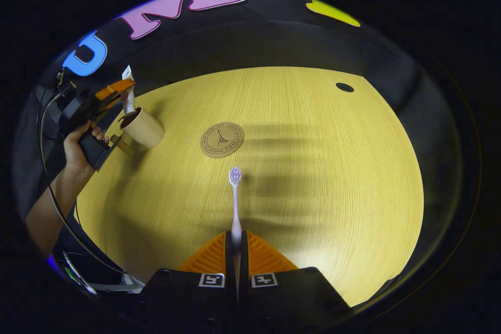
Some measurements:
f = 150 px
grip width for the coaster at (222,139) ... 96 millimetres
the cup at (141,125) depth (from camera) ... 297 millimetres
the coaster at (222,139) depth ... 301 millimetres
